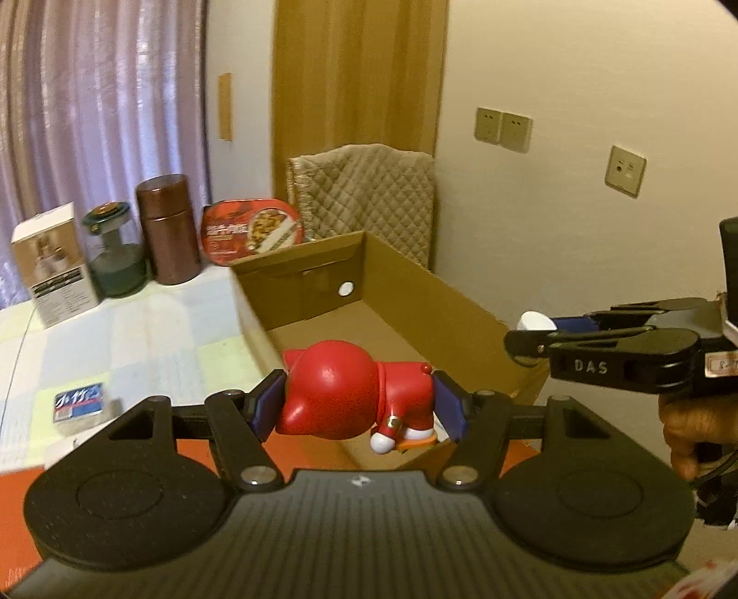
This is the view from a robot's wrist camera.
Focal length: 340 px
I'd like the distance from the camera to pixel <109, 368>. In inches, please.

Roughly 15.8 inches.

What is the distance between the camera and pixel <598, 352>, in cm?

Roughly 13.3 centimetres.

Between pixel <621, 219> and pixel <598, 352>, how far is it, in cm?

Roughly 64.7 centimetres.

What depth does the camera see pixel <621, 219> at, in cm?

Roughly 56.7 centimetres.

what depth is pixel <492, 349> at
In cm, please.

Roughly 35.5 centimetres.

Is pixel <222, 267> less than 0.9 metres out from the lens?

Yes.

